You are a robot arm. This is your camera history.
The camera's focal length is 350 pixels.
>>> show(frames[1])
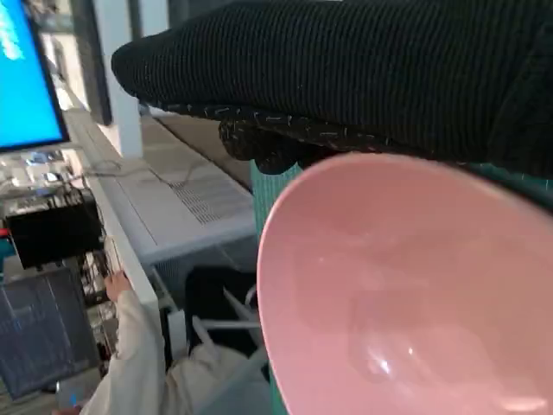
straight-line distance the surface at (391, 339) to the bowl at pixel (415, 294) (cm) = 2.3
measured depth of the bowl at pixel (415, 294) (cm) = 12.7
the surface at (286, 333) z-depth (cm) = 13.6
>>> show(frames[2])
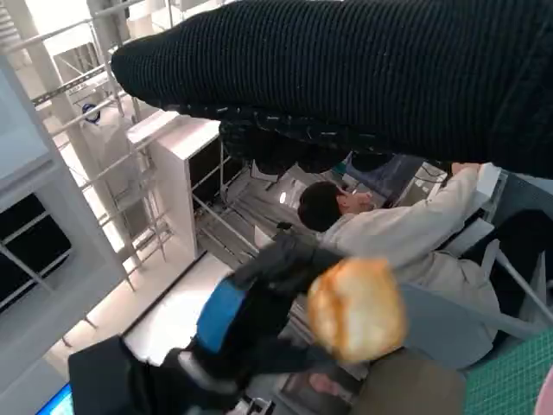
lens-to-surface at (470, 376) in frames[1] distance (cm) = 11.9
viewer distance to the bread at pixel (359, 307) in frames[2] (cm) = 19.1
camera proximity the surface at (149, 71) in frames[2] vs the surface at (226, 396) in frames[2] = surface at (149, 71) in frames[2]
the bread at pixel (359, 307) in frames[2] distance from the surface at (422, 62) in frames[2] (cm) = 14.9
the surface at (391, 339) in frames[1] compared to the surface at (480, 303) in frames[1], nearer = surface at (480, 303) in frames[1]
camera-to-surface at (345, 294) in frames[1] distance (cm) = 13.6
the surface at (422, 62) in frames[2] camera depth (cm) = 6.9
